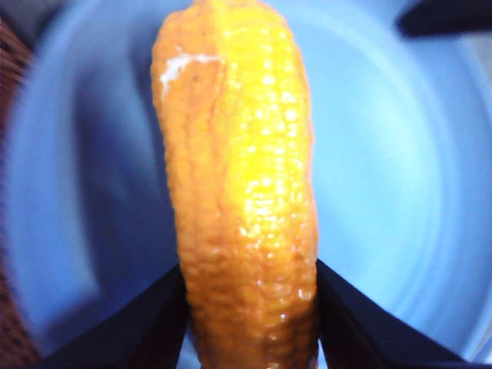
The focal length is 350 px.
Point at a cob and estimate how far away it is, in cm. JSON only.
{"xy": [239, 185], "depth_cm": 9.3}
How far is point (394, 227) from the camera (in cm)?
17.4
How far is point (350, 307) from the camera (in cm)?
8.6
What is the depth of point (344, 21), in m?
0.165
